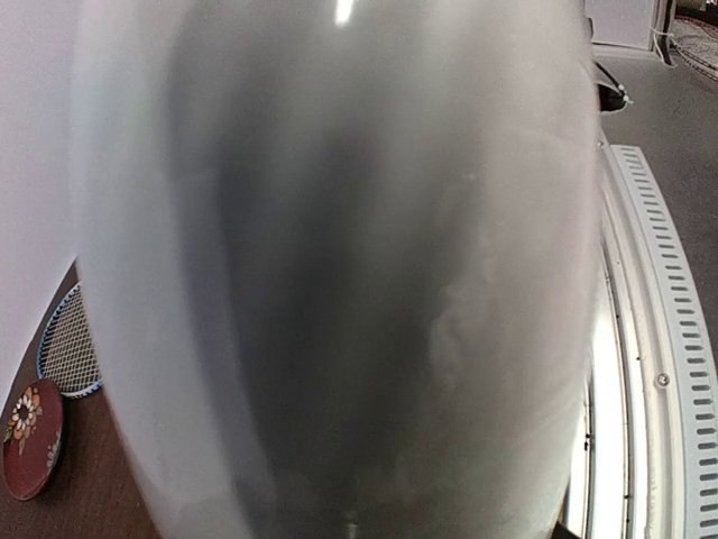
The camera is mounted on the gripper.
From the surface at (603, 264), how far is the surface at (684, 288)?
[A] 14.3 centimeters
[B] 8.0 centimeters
B
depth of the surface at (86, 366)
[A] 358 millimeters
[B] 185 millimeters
A
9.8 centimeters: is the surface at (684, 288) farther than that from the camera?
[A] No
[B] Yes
B
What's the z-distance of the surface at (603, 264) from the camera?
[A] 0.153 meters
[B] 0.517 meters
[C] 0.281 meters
C
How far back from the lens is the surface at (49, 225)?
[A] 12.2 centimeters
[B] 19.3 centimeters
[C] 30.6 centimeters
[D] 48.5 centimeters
D
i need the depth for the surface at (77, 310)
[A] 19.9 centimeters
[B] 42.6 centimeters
B
